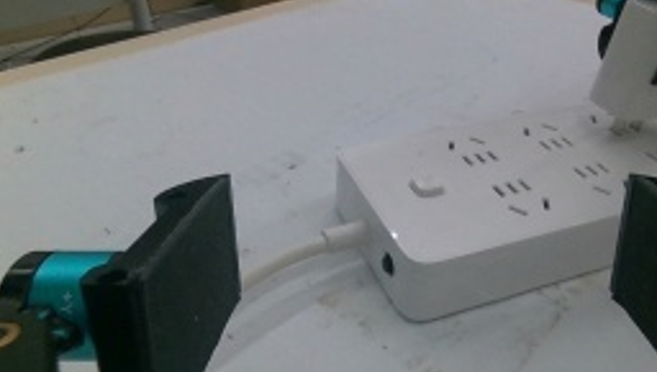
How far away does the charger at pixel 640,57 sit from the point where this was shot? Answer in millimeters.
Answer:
236 millimeters
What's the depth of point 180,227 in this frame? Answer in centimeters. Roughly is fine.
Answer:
8 centimeters
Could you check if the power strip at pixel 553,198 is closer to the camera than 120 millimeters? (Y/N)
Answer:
N
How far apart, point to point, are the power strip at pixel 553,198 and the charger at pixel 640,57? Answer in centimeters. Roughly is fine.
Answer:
8 centimeters
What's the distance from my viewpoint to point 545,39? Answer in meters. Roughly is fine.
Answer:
0.47 meters
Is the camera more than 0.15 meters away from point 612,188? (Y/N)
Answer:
Y
